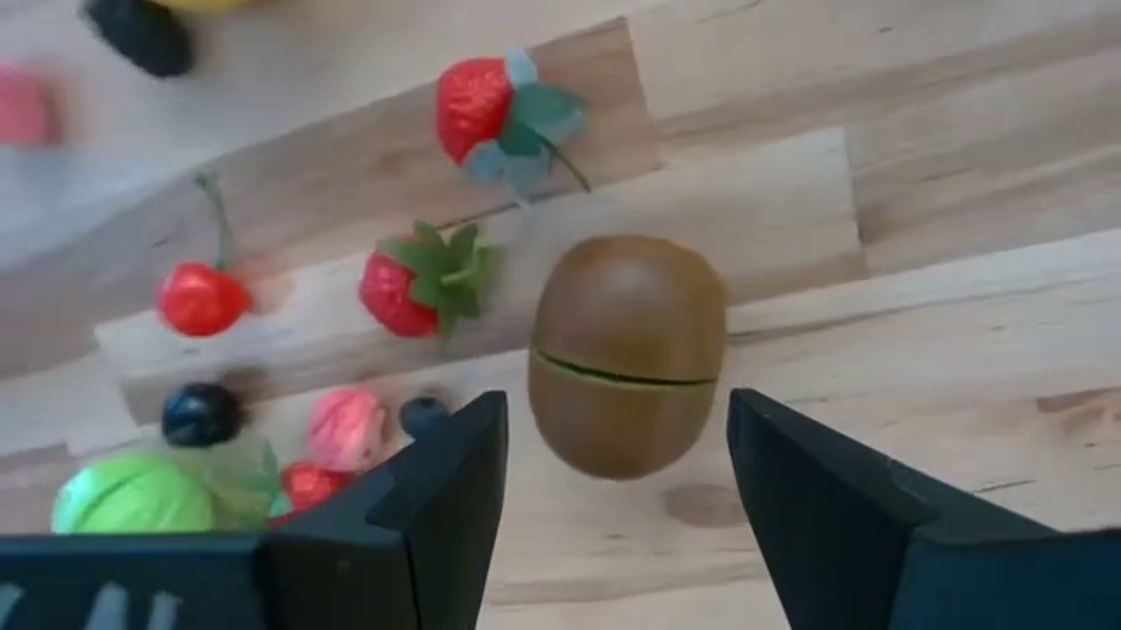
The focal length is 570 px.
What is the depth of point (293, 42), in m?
0.178
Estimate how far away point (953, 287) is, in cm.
16.3
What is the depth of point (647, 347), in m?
0.135
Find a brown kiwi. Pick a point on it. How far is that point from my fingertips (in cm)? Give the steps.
Where the fingertips would meet: at (626, 412), depth: about 10.9 cm
Brown kiwi: at (626, 356), depth: about 13.5 cm
Ahead = object depth - fingertip depth = 13.5 - 10.9 = 2.6 cm
Right of the fingertips: about 0.3 cm
Down from the fingertips: about -0.9 cm
Distance = sqrt(ahead^2 + right^2 + down^2) = sqrt(2.6^2 + 0.3^2 + (-0.9)^2) = 2.8 cm
